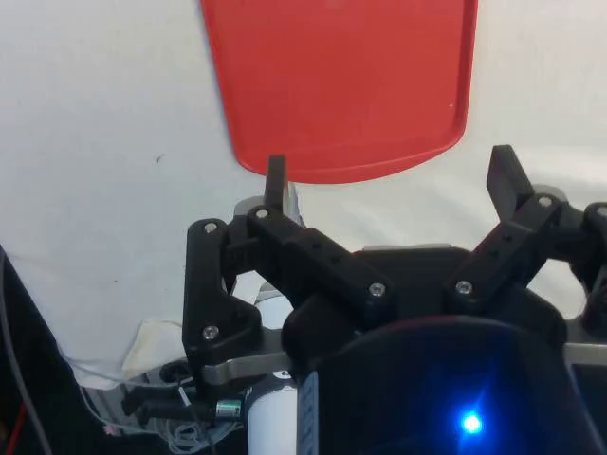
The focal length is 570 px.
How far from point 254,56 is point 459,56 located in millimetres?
208

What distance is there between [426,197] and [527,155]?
12.5 cm

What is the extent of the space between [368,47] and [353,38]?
19 millimetres

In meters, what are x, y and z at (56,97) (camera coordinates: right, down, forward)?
(-0.257, -0.145, 0.600)

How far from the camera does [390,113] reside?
0.633 m

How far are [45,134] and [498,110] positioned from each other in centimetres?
49.3

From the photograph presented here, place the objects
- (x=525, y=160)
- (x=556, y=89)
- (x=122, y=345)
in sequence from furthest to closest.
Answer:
(x=122, y=345)
(x=525, y=160)
(x=556, y=89)

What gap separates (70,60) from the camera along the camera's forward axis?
0.575 metres

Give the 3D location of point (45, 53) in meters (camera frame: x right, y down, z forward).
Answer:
(-0.254, -0.180, 0.569)

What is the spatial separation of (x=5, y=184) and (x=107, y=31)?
234mm

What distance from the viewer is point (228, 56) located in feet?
1.891

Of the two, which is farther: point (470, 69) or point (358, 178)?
point (358, 178)

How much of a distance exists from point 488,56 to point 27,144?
0.500 m

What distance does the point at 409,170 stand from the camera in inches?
26.90

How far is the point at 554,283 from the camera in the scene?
833mm

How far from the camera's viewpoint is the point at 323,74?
597 millimetres

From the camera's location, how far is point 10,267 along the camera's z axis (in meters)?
0.804

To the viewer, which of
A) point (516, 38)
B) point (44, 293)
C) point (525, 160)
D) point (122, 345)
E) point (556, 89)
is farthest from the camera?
point (122, 345)

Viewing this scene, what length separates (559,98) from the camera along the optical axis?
0.634 metres

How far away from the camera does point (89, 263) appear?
0.761 meters

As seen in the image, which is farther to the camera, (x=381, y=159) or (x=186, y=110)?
(x=381, y=159)

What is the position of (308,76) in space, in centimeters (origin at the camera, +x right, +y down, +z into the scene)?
(0.3, -16.7, 59.8)

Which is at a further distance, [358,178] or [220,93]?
[358,178]
